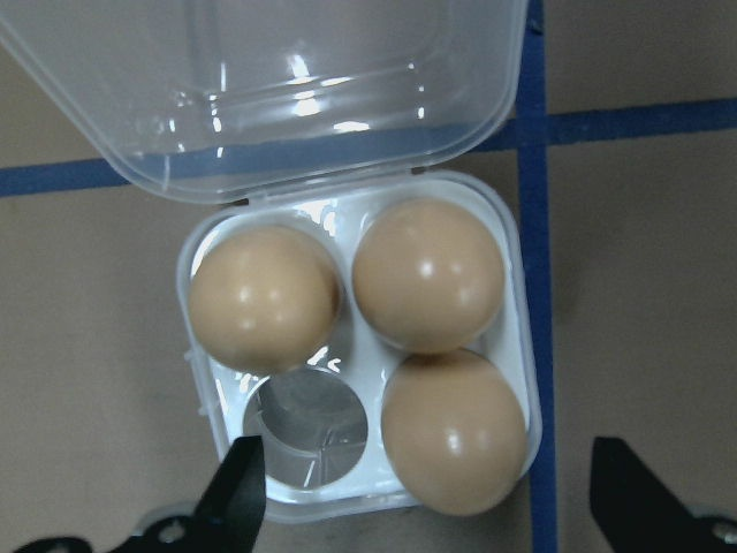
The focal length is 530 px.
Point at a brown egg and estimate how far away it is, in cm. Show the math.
Position in the image: (451, 415)
Edges: (383, 443), (523, 424)
Size in the image = sqrt((523 - 383)**2 + (443 - 424)**2) = 141 px
Real size ~ 4.0 cm
Distance = focal length * real size / size in the image = 530 * 4.0 / 141 = 15.0 cm
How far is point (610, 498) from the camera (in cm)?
12.6
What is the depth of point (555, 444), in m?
0.201
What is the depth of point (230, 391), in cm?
16.7
